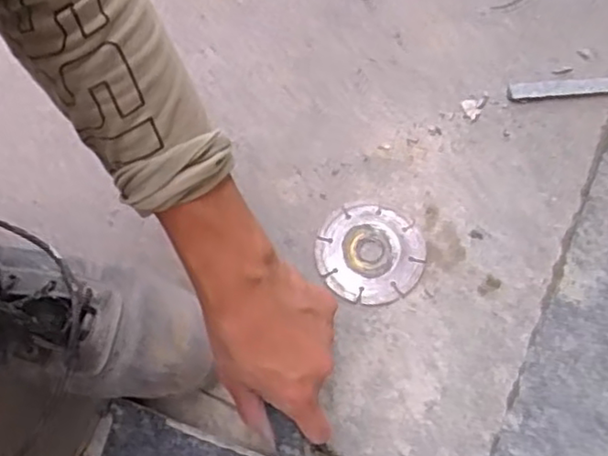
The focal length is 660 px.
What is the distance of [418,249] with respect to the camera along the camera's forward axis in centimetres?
61.4

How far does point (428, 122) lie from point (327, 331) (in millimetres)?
283

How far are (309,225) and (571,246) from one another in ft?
0.797

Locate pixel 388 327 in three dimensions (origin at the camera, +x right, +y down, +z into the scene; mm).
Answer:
(75, 88, 589)

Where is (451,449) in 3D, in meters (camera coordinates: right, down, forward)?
(0.124, 0.186, 0.558)

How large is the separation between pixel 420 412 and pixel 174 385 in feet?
0.689

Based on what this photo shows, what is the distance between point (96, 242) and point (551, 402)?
1.424 ft

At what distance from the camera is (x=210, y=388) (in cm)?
57.2

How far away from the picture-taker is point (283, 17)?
70.6 cm

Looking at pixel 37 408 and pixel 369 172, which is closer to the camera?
pixel 37 408

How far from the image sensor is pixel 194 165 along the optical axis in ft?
1.243

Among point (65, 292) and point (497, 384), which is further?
point (497, 384)

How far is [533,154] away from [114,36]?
1.453 feet

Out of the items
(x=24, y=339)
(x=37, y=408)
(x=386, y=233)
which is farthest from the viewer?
(x=386, y=233)

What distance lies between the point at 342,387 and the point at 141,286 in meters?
0.193

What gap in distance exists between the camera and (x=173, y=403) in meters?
0.571

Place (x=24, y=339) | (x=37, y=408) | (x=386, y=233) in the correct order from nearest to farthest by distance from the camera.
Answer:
(x=24, y=339) < (x=37, y=408) < (x=386, y=233)

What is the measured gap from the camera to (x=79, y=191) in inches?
25.26

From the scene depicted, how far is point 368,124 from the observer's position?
65.9 centimetres

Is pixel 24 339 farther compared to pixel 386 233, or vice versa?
pixel 386 233

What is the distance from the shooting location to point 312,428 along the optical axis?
0.466 meters

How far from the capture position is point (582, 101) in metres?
0.658

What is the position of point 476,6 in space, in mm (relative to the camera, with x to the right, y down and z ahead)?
(182, -233, 700)
